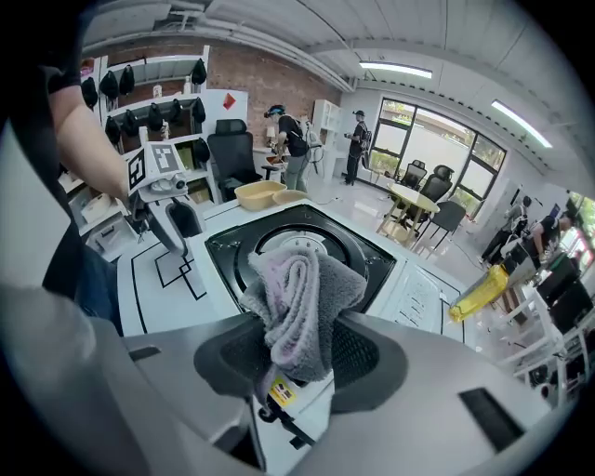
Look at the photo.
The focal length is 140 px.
The spot at pixel (x=239, y=115) appears at a camera distance of 1.31 m.
Looking at the spot at pixel (x=271, y=196) and the spot at pixel (x=174, y=200), what sits nearer the lens is the spot at pixel (x=174, y=200).
From where the picture was taken, the spot at pixel (x=380, y=213) is about 2.49 m away.
The camera sees the spot at pixel (x=271, y=134) at a depth of 2.32 m.
Of the two, the spot at pixel (x=420, y=197) and the spot at pixel (x=319, y=199), the farther is the spot at pixel (x=319, y=199).
The distance of the spot at pixel (x=271, y=134) from the spot at pixel (x=319, y=199) is about 1.61 m.
